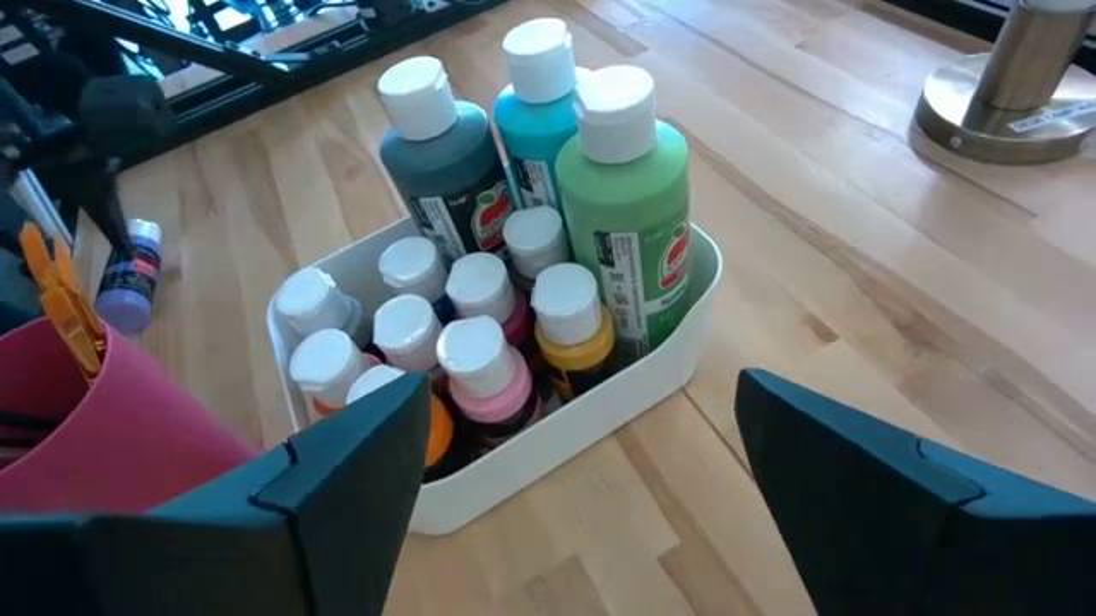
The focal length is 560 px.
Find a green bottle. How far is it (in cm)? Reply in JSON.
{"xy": [622, 163], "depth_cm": 19.5}
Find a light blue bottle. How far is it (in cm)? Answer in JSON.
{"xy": [535, 105], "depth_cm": 23.0}
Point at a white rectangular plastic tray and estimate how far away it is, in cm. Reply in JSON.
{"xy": [458, 497], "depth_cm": 24.7}
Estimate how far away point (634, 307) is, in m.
0.238
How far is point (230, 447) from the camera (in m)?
0.277
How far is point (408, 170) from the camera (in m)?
0.234
